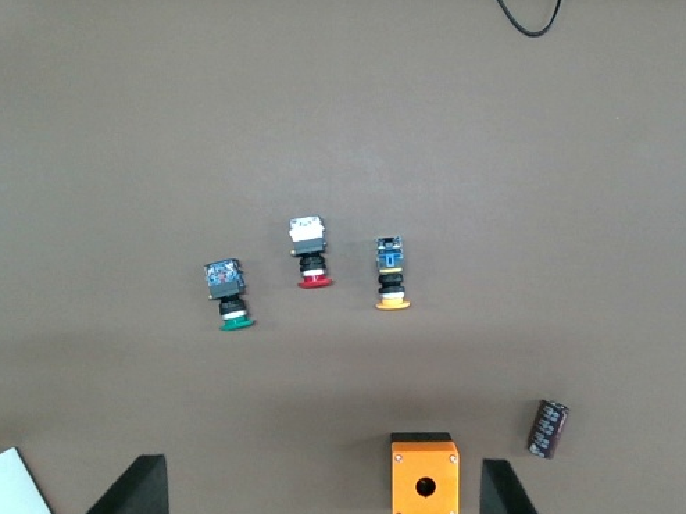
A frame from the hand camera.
Q1. What's the straight-line gap from fingertip to the orange box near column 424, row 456 (centimetres)? Tell me briefly.
A1. The orange box is 44.4 centimetres away.

